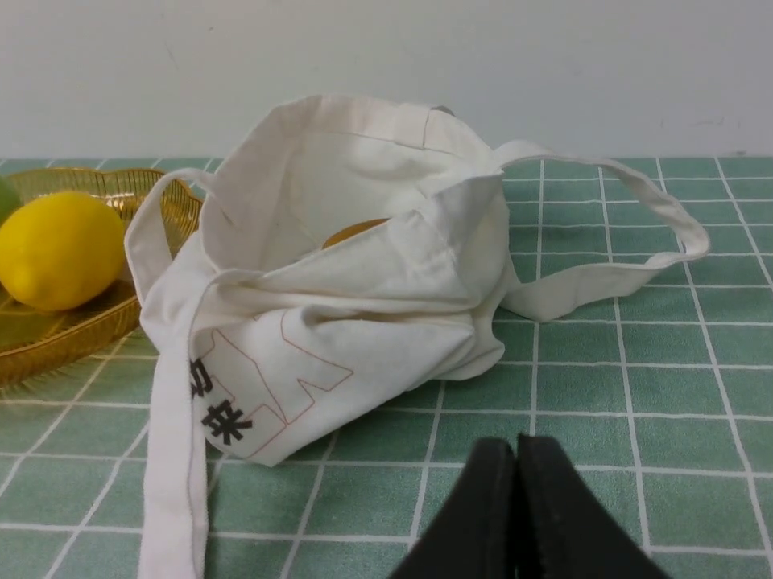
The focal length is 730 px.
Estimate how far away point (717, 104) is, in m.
0.54
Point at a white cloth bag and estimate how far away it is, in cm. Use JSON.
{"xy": [299, 330], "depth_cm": 28.3}
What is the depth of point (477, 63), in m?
0.53
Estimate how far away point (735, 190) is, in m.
0.51
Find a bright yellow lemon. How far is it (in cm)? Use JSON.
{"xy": [59, 248], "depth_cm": 35.9}
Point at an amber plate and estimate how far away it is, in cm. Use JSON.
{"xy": [44, 344], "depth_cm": 34.1}
